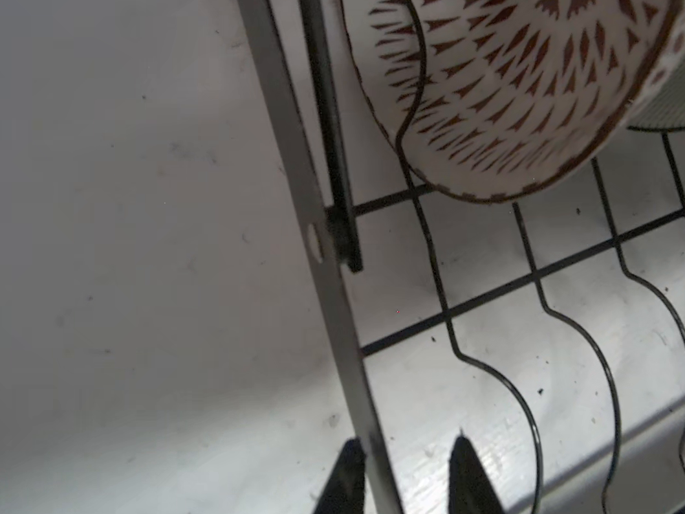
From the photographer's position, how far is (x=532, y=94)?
0.345 feet

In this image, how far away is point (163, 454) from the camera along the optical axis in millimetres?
144

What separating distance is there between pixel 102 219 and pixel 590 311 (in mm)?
168

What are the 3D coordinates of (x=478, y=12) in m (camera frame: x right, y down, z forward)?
(0.041, -0.068, 0.119)

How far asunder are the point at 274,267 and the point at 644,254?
0.459 feet

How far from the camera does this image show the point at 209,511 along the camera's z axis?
0.479 ft

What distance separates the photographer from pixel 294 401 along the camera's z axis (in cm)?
15.0

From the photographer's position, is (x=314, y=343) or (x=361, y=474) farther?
(x=314, y=343)

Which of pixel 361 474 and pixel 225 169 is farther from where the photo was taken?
pixel 225 169

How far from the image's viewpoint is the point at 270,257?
148 millimetres

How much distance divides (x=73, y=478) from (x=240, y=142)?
101 mm

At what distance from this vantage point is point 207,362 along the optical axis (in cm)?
14.6

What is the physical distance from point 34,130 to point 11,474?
90mm

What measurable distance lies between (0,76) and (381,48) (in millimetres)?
112

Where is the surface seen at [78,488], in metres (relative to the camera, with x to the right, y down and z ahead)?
(-0.072, 0.059, 0.141)

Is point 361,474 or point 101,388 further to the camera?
point 101,388

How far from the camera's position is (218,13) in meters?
0.145

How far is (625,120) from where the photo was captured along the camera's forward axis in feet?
0.224

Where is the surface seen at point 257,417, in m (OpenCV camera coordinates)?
(-0.025, 0.046, 0.148)

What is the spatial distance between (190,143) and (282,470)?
101mm

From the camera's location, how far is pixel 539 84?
104mm
